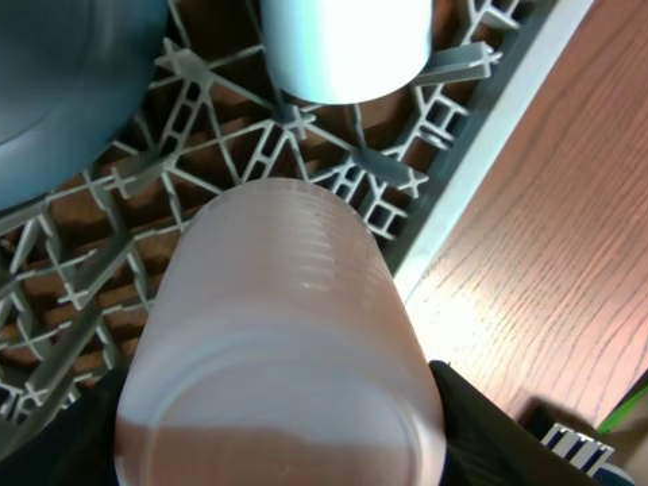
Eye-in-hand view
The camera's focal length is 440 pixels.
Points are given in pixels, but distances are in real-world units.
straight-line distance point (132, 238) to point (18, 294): 79 mm
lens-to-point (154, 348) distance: 71 mm
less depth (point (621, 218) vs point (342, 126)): point (342, 126)
